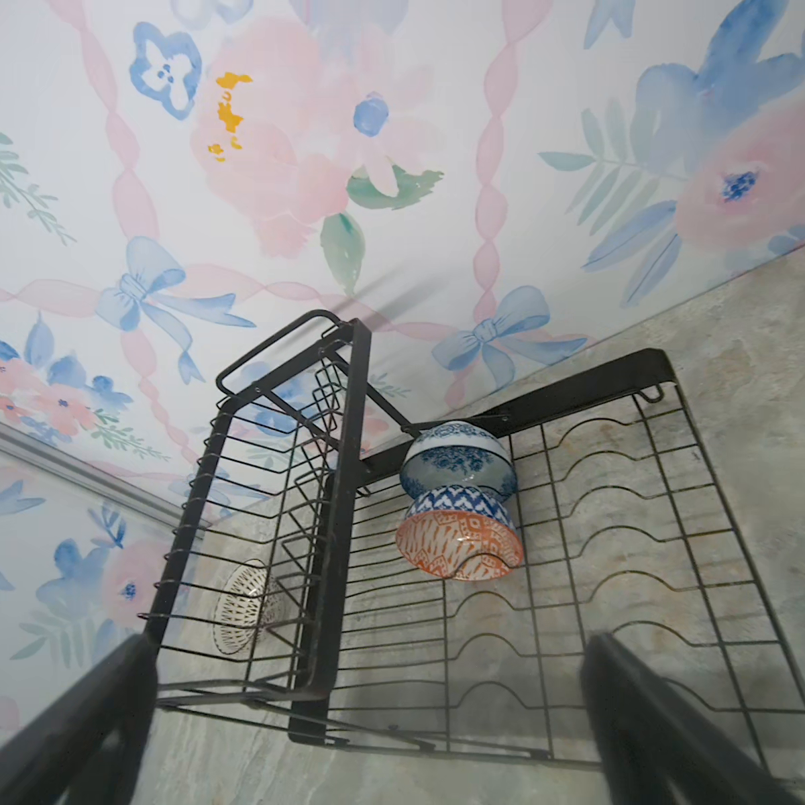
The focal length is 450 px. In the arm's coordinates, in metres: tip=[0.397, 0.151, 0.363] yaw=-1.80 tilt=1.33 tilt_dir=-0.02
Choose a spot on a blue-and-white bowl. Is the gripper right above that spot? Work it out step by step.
Blue-and-white bowl: at (455, 454)
Going straight down, the gripper lands: below the image
Gap right in the image: about -0.096 m
Gap up in the image: about 0.266 m
Image right, in the arm's axes = (cos(yaw), sin(yaw)) = (cos(-1.80), sin(-1.80)) = (-0.227, -0.974)
Image up, in the arm's axes = (-sin(yaw), cos(yaw)) = (0.974, -0.227)
Move = gap right * image right + gap up * image up = -0.096 * (-0.227, -0.974) + 0.266 * (0.974, -0.227) = (0.281, 0.033) m
Goal = tip + move = (0.397, 0.151) + (0.281, 0.033) = (0.678, 0.184) m
Distance to move = sqrt(0.281^2 + 0.033^2) = 0.283 m
Lined up (within 0.02 m)? 0.283 >= 0.02, so no
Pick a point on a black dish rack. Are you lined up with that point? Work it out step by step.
Black dish rack: at (401, 661)
Going straight down, the gripper lands: below the image
Gap right in the image: about -0.232 m
Gap up in the image: about 0.126 m
Image right, in the arm's axes = (cos(yaw), sin(yaw)) = (cos(-1.80), sin(-1.80)) = (-0.227, -0.974)
Image up, in the arm's axes = (-sin(yaw), cos(yaw)) = (0.974, -0.227)
Move = gap right * image right + gap up * image up = -0.232 * (-0.227, -0.974) + 0.126 * (0.974, -0.227) = (0.175, 0.197) m
Goal = tip + move = (0.397, 0.151) + (0.175, 0.197) = (0.572, 0.348) m
Distance to move = sqrt(0.175^2 + 0.197^2) = 0.264 m
Lined up (within 0.02 m)? 0.264 >= 0.02, so no
